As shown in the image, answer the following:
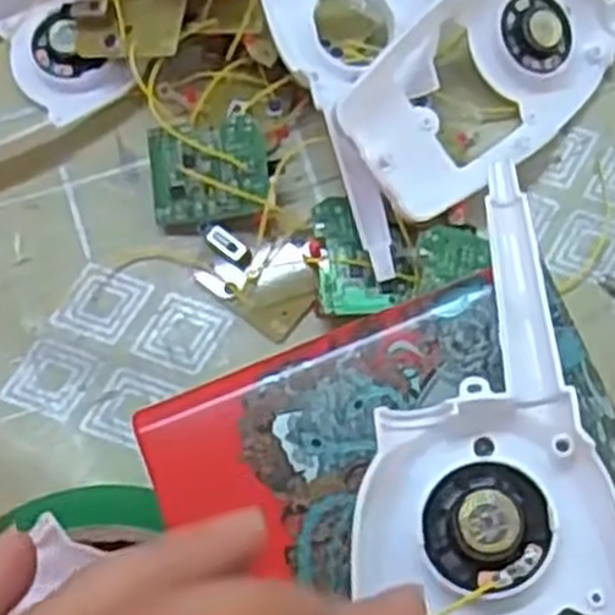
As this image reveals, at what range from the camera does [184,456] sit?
0.231 meters

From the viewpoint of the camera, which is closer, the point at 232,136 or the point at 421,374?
the point at 421,374

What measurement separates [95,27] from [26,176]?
0.058 metres

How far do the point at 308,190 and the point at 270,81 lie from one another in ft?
0.139

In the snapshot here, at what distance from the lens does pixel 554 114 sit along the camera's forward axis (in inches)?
13.40

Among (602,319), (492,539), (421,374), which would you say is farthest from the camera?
(602,319)

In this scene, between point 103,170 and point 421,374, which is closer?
point 421,374

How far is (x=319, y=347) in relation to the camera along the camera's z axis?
0.235 metres

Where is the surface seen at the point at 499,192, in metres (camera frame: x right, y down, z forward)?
(0.046, -0.027, 0.229)

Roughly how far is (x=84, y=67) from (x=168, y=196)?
0.058 m

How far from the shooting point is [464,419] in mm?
220

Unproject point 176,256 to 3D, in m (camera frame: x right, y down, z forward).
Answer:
(-0.045, -0.018, 0.346)

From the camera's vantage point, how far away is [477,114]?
350 mm

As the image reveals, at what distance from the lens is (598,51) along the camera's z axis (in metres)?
0.344

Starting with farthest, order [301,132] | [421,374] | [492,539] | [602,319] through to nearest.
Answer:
1. [301,132]
2. [602,319]
3. [421,374]
4. [492,539]

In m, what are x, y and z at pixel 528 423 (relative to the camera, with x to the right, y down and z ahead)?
(0.050, 0.026, 0.216)

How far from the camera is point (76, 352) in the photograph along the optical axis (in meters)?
0.340

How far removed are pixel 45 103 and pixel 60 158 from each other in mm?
20

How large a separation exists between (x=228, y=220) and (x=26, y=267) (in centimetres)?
7.3

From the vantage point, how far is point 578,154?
34.0cm

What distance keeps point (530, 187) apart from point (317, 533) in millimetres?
170

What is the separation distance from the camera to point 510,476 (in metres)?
0.212
